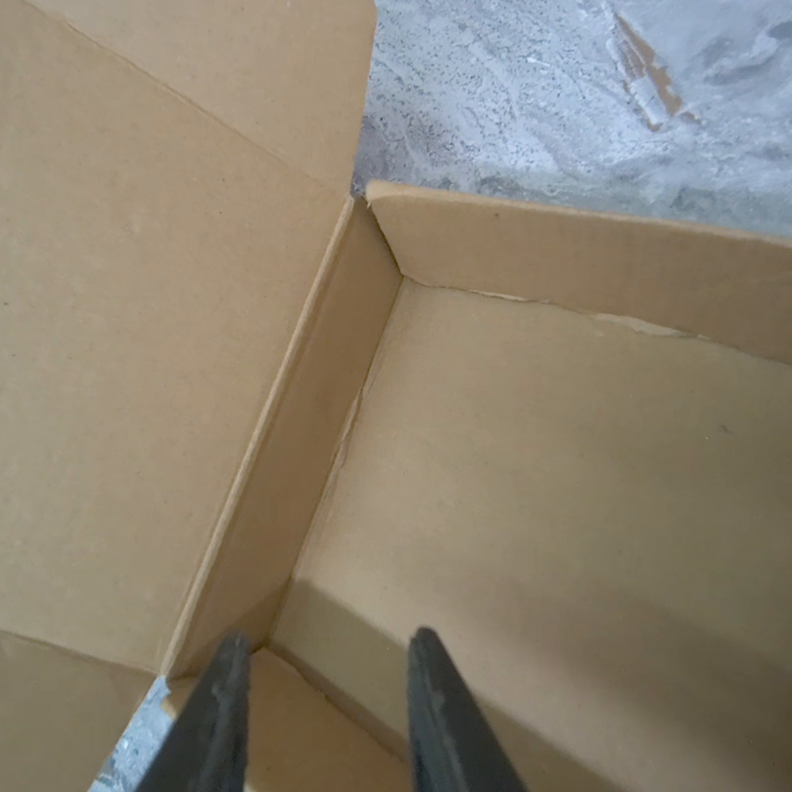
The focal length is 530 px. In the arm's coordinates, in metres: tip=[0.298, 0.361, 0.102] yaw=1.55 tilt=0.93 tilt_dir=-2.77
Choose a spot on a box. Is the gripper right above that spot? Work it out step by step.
Box: at (47, 399)
Where the gripper would land: (449, 621)
Offset right in the picture ≈ -0.063 m
Offset up in the picture ≈ 0.050 m
Picture right, in the arm's axes = (cos(yaw), sin(yaw)) = (cos(1.55), sin(1.55)) = (0.021, 1.000)
Picture up, in the arm's axes = (-sin(yaw), cos(yaw)) = (-1.000, 0.021)
Move = offset right × picture right + offset up × picture up = -0.063 × (0.021, 1.000) + 0.050 × (-1.000, 0.021) = (-0.051, -0.062) m
New position = tip + move = (0.298, 0.361) + (-0.051, -0.062) = (0.247, 0.299) m
Length of the move = √((-0.051)² + (-0.062)²) = 0.080 m
Lined up (within 0.02 m)? 0.080 ≥ 0.02, so no
